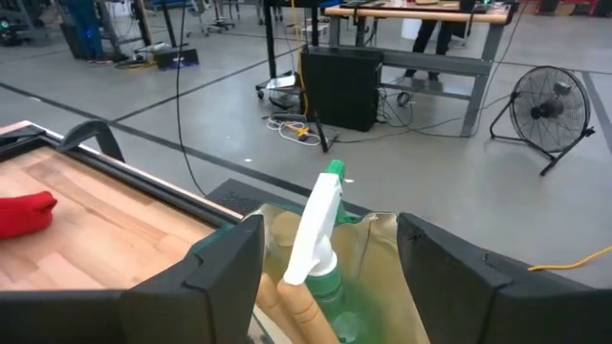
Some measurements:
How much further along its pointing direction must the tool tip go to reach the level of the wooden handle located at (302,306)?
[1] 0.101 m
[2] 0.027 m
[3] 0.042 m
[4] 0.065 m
3
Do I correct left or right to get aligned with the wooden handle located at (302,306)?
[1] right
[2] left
2
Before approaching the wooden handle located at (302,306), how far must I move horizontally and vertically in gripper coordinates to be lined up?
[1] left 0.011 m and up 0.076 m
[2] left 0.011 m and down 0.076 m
2
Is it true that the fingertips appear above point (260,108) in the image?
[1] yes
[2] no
2
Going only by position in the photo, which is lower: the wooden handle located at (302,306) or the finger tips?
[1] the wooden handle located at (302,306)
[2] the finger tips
1
